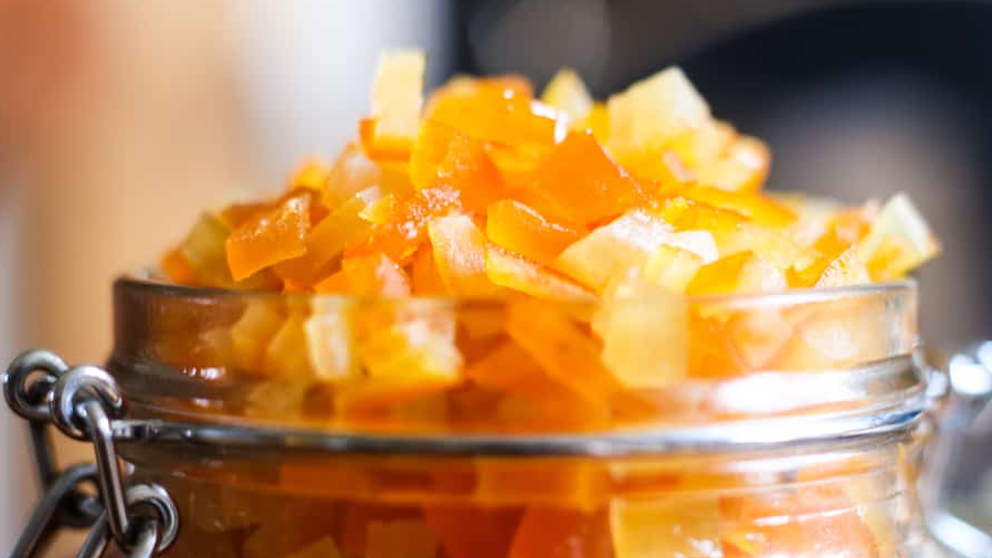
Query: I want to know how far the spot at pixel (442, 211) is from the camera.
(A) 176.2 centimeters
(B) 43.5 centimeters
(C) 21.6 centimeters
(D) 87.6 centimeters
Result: (C) 21.6 centimeters
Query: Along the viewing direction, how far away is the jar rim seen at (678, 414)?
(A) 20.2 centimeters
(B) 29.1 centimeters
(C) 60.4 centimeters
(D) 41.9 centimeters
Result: (A) 20.2 centimeters
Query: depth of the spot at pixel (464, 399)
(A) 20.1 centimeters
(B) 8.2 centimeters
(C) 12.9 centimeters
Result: (A) 20.1 centimeters
